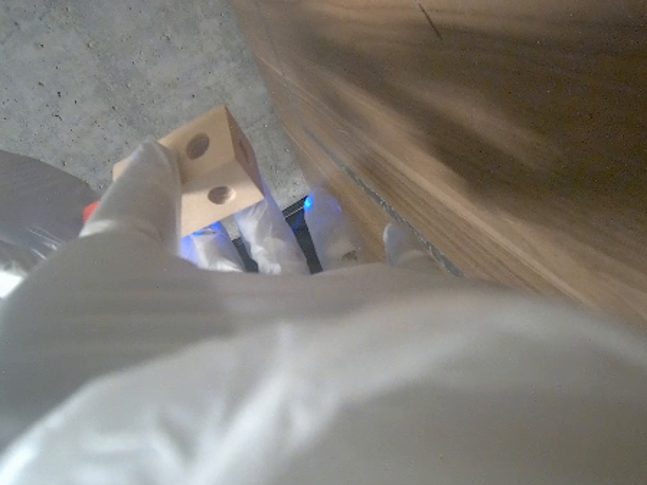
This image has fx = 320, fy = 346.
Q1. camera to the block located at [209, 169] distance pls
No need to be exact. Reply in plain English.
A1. About 118 mm.

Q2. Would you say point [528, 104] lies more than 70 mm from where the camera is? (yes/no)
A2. Yes.

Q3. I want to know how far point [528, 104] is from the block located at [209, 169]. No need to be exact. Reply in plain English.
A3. Somewhere around 139 mm.

